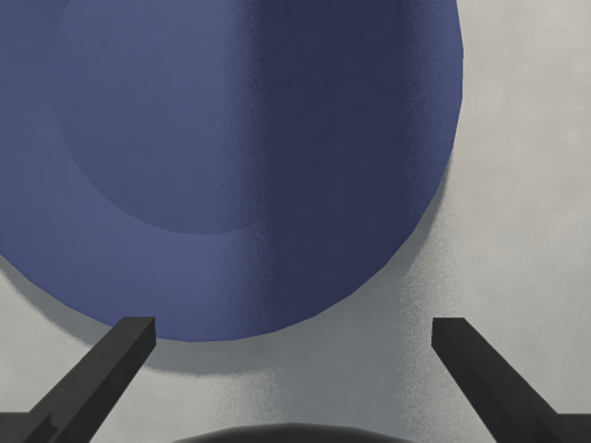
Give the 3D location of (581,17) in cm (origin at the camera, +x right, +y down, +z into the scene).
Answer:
(13.3, -9.5, 20.3)

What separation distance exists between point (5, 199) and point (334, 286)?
6.43 inches

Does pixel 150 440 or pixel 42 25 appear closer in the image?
pixel 42 25

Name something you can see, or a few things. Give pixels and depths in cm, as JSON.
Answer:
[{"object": "plate", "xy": [220, 152], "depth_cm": 21.3}]

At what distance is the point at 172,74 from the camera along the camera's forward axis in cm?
20.6

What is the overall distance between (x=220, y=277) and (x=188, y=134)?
0.236ft

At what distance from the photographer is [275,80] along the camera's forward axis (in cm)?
20.6

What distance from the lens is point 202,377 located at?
241 millimetres

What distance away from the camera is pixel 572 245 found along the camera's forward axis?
0.224m

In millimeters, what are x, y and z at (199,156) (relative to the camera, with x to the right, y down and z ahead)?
(-47, -32, 214)

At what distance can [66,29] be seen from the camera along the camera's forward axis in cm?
20.3

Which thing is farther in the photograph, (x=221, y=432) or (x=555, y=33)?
(x=555, y=33)

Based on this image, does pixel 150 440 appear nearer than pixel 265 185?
No

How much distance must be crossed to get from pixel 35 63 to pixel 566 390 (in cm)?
32.0

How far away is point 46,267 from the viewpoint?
0.213 m

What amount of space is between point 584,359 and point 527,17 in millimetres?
179

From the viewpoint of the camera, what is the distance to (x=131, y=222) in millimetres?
220

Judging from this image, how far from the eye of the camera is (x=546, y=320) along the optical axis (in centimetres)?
23.2
